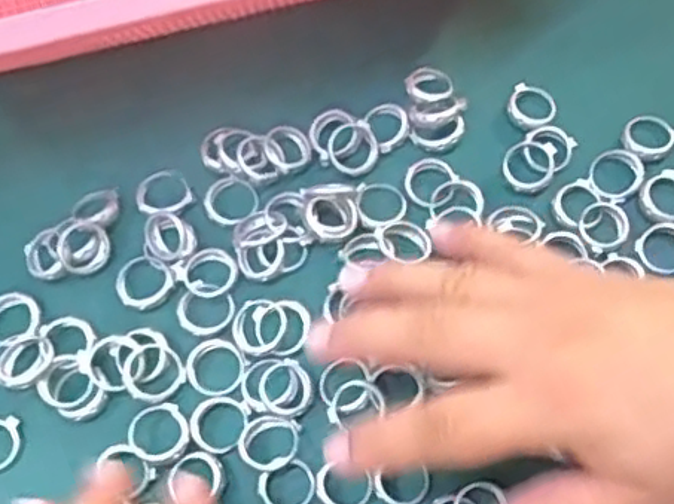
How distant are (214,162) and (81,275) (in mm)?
69

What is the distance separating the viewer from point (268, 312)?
1.066ft

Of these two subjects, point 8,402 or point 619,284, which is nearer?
point 619,284

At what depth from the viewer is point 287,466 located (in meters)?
0.30

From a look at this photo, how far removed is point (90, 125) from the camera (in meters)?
0.37

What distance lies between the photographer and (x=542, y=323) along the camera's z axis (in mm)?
252

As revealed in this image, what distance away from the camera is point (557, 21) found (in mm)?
368

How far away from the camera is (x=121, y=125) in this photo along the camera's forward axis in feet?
1.21

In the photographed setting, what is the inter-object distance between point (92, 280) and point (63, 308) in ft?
0.05

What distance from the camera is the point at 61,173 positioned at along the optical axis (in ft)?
1.20

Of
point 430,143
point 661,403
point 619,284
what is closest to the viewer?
point 661,403

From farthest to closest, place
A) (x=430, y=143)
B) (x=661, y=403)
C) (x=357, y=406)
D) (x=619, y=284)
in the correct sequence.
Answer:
(x=430, y=143), (x=357, y=406), (x=619, y=284), (x=661, y=403)

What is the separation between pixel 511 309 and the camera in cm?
25.9

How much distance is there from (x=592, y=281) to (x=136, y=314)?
17.3 centimetres

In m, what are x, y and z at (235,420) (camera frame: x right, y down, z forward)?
(-0.037, 0.062, 0.313)

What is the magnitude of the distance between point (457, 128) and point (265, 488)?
0.16m

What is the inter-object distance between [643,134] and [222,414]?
0.20m

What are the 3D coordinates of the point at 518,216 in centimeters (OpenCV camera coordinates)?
(7.1, -1.4, 32.8)

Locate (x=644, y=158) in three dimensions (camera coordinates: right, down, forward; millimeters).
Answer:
(124, -38, 332)

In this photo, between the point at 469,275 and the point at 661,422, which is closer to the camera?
the point at 661,422

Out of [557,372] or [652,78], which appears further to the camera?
[652,78]

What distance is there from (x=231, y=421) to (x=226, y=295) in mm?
50

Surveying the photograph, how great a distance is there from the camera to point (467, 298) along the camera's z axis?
26.9 cm
